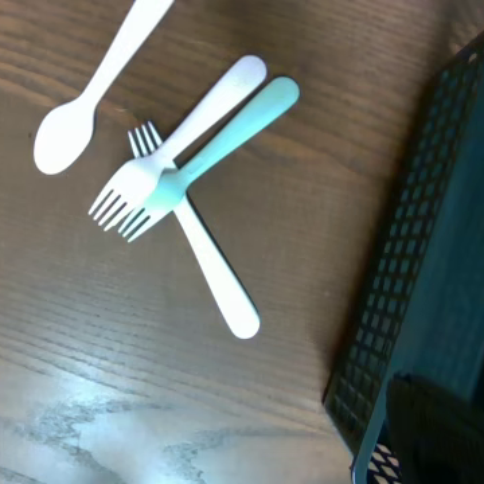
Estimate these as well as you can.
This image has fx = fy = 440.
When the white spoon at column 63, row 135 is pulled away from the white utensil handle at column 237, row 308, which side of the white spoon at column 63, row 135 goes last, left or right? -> Right.
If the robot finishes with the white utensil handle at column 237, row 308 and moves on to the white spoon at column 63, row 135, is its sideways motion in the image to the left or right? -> Left.
